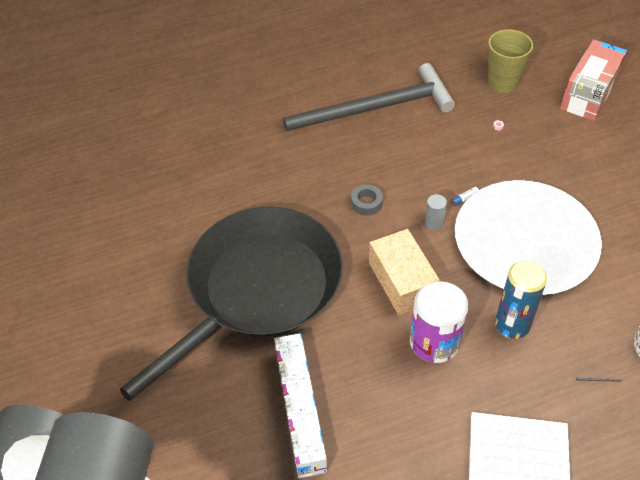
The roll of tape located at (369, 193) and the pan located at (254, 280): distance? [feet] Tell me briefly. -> About 0.8 ft apart.
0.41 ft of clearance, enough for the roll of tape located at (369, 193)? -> Yep.
